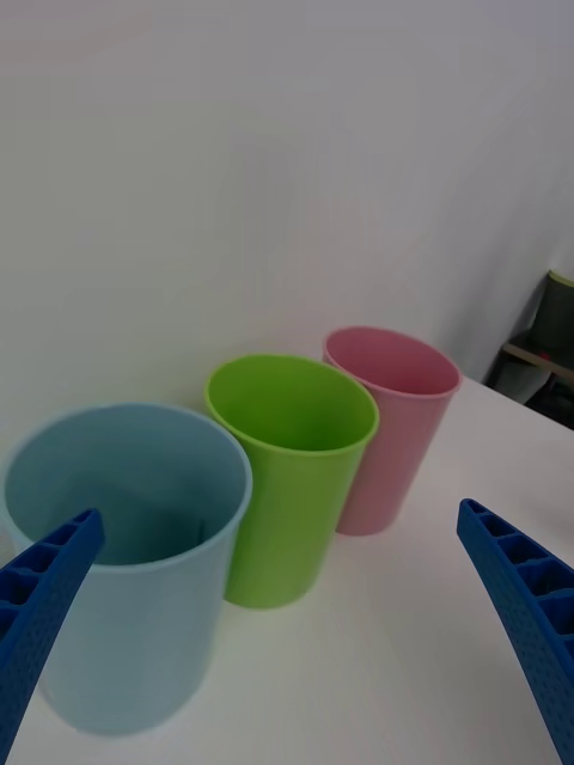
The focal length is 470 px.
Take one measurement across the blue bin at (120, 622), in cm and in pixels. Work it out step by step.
Real span ≈ 25.6 cm
Opposite edges: (106, 406), (174, 711)
Span in the image = √((174 − 106)² + (711 − 406)²) = 312 px
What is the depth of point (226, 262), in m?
0.525
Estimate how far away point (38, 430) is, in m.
0.356
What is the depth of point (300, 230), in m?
0.585
